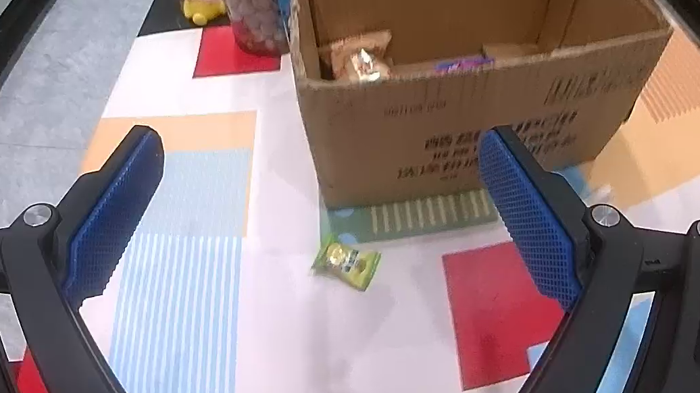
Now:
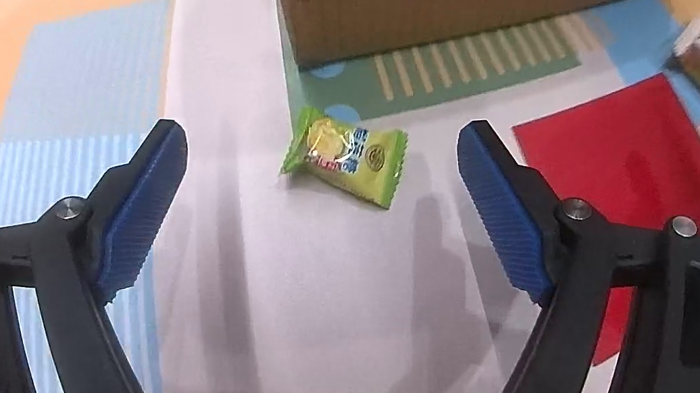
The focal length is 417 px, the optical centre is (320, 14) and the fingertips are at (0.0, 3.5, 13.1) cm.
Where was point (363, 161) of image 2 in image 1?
[353, 266]
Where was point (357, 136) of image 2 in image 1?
[352, 254]
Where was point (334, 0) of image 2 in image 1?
[347, 187]
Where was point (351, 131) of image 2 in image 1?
[350, 251]
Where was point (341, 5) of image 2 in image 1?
[351, 188]
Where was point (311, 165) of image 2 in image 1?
[327, 266]
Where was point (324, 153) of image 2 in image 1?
[334, 261]
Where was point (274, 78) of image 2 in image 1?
[313, 214]
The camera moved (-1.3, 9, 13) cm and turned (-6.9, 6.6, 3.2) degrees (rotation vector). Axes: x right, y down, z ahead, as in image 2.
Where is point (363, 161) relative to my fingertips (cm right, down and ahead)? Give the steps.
Match in image 1: (353, 266)
Lens distortion: too large to triangulate
Depth by eye ≈ 13.7 cm
Right of the camera ≈ 1.5 cm
Down from the camera ≈ 5.1 cm
Offset = (right, down, depth) − fingertips = (1.5, 5.1, 13.7) − (0.0, 3.5, 13.1) = (1.5, 1.6, 0.6) cm
If I closed now, would that point be between the fingertips? maybe
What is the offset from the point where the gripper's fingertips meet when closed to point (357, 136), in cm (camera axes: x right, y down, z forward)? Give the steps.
Match in image 1: (352, 254)
Lens distortion: too large to triangulate
Depth by eye ≈ 14.1 cm
Right of the camera ≈ 1.3 cm
Down from the camera ≈ 4.3 cm
Offset = (right, down, depth) − fingertips = (1.3, 4.3, 14.1) − (0.0, 3.5, 13.1) = (1.3, 0.8, 1.0) cm
If I closed now, would that point be between the fingertips? maybe
